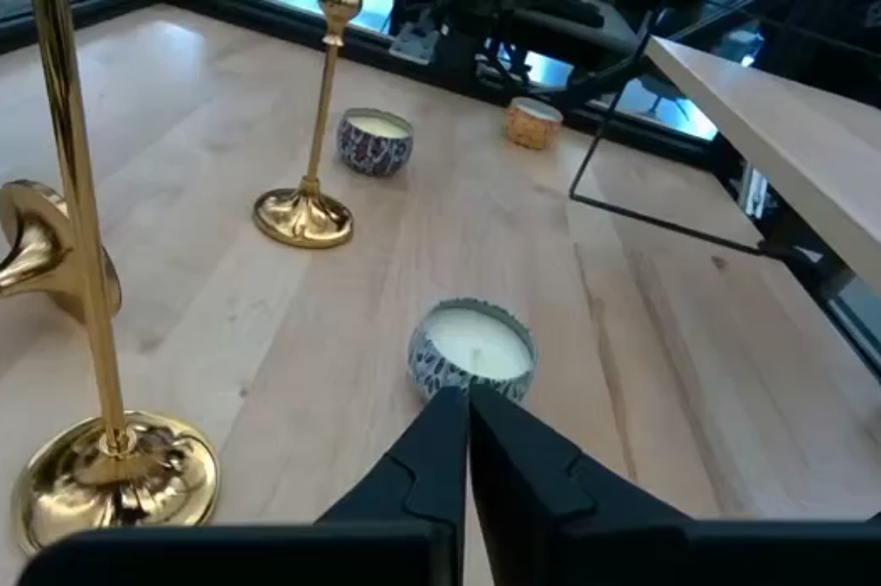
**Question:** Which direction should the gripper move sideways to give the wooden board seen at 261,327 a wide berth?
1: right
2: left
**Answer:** 1

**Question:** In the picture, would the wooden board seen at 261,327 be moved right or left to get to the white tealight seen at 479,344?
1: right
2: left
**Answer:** 1

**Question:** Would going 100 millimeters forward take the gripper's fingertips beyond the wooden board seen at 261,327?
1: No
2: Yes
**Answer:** 1

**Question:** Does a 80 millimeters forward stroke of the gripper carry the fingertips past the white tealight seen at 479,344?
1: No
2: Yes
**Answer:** 1

